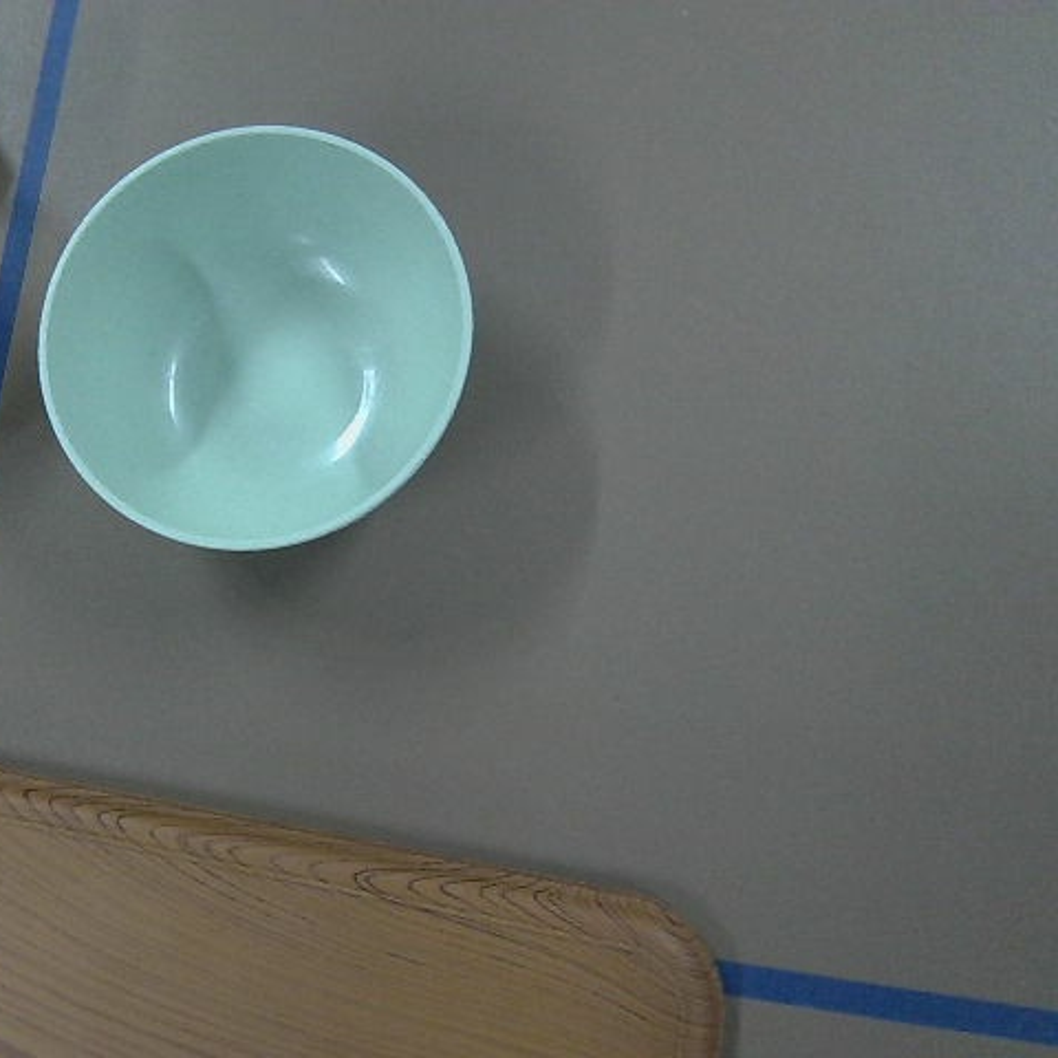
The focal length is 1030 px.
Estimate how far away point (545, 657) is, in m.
0.34
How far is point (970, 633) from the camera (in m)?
0.33
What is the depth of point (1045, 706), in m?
0.32
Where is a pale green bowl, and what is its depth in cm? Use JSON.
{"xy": [254, 340], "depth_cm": 36.4}
